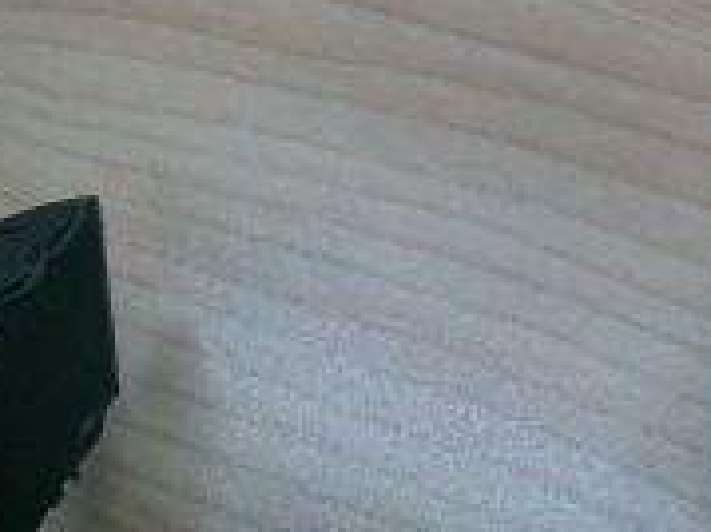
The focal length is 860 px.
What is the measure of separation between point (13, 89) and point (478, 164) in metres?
0.068

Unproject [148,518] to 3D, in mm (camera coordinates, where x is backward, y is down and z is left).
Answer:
(-102, 28, 23)

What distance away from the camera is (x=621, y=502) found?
0.316 feet

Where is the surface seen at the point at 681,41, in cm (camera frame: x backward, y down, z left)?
(-11.8, -3.2, -4.6)

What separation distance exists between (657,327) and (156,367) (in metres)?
0.061

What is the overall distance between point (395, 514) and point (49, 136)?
0.228 ft

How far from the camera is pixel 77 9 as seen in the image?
0.425 feet

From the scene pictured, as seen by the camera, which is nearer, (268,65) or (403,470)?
(403,470)

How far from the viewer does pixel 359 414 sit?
10.3 centimetres

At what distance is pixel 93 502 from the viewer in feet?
0.340

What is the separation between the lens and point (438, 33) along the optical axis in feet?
0.400

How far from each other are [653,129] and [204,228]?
0.201 feet

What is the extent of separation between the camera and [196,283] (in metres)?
0.111

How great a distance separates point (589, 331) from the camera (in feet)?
0.342

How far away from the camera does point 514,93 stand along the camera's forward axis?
0.385ft

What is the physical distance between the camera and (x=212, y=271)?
11.2 cm

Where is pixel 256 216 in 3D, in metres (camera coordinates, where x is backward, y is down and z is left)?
(-0.114, -0.007, 0.013)

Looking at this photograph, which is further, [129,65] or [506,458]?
[129,65]

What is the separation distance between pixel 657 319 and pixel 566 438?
19 millimetres
